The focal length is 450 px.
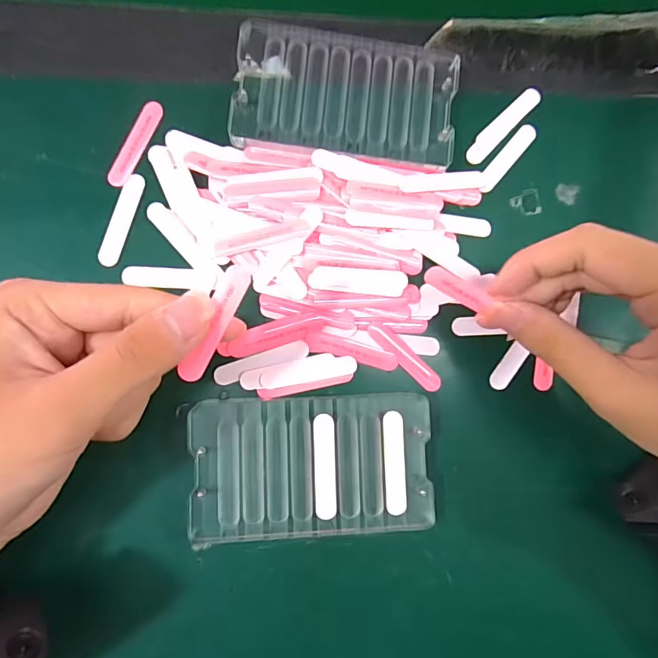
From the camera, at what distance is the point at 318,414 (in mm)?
227

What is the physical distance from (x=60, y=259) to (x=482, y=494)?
0.839 ft

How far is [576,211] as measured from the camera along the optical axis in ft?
0.863

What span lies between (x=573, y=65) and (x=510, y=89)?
0.151ft

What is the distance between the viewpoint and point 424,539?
9.28 inches

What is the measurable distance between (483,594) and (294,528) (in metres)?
0.109

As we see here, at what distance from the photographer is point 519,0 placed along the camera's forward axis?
37.0cm

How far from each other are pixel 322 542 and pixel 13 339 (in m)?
0.170

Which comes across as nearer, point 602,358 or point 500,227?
point 602,358

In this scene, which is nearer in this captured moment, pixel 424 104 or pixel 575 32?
pixel 424 104

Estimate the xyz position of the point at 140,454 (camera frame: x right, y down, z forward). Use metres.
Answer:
(-0.096, 0.064, 0.229)

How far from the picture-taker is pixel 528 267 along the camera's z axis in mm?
188

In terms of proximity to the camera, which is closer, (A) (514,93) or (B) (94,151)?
(B) (94,151)

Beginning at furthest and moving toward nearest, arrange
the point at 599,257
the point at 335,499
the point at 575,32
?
the point at 575,32, the point at 335,499, the point at 599,257

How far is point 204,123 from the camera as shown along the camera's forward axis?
244 millimetres

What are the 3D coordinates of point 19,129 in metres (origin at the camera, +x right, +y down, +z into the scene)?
(-0.165, -0.106, 0.239)

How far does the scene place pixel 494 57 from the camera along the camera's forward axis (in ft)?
0.886

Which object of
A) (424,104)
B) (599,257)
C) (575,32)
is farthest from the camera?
(575,32)

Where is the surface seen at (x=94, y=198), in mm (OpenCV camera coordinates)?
(-124, -69, 237)

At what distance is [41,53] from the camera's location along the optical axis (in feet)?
0.812

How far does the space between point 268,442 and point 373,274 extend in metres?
0.103

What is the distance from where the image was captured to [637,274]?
162 millimetres
